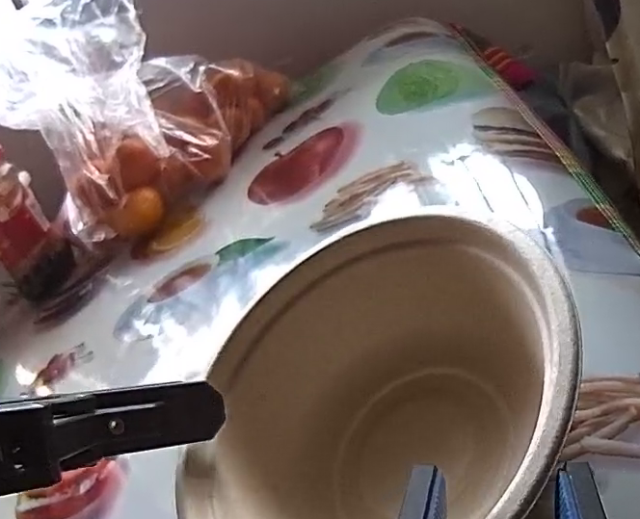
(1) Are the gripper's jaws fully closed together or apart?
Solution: Apart, at least partly open.
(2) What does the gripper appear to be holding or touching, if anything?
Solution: The gripper's jaws are around the rim of a beige bowl.
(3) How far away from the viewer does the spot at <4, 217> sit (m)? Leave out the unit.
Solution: 0.470
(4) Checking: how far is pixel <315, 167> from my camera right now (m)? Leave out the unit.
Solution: 0.411
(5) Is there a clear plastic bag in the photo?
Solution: Yes, there is a clear plastic bag at the upper left.
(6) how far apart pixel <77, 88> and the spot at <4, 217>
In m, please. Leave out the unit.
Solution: 0.128
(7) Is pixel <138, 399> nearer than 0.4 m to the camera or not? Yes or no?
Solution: Yes
